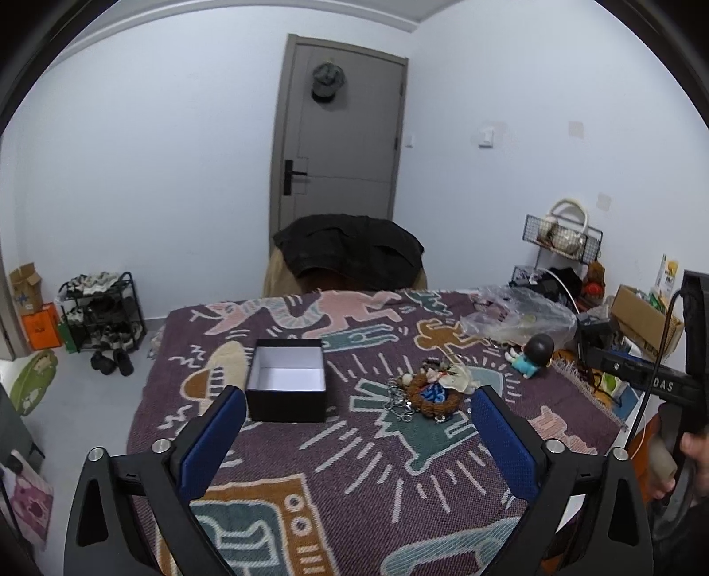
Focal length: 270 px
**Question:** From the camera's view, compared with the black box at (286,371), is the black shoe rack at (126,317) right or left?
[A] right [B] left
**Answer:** [B]

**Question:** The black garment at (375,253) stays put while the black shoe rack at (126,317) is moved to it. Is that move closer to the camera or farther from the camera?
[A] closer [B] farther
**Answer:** [A]

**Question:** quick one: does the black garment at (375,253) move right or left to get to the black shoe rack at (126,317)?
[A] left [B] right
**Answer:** [A]

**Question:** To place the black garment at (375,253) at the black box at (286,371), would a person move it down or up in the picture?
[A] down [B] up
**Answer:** [A]

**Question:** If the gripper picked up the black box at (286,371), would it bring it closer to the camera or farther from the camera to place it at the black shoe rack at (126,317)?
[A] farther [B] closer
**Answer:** [A]

